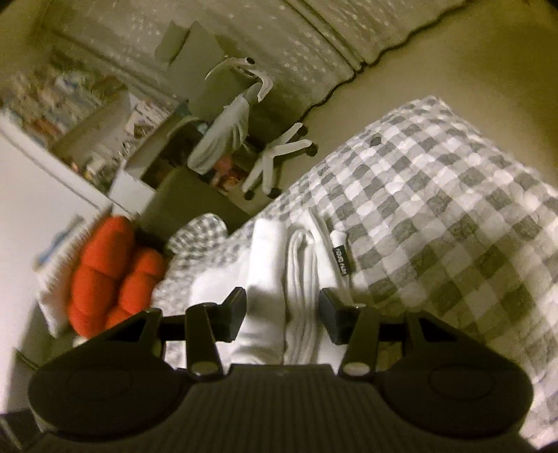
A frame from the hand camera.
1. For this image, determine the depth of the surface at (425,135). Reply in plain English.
Relative to the camera, the surface at (425,135) sits at a depth of 8.0 inches.
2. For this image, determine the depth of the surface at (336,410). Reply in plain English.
Relative to the camera, the surface at (336,410) sits at a depth of 1.7 inches.
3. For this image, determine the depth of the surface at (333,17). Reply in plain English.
Relative to the camera, the surface at (333,17) sits at a depth of 43.0 inches.
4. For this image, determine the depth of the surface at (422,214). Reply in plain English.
Relative to the camera, the surface at (422,214) sits at a depth of 6.5 inches.
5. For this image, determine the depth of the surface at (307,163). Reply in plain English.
Relative to the camera, the surface at (307,163) sits at a depth of 48.8 inches.
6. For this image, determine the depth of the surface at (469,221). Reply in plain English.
Relative to the camera, the surface at (469,221) sits at a depth of 5.2 inches.
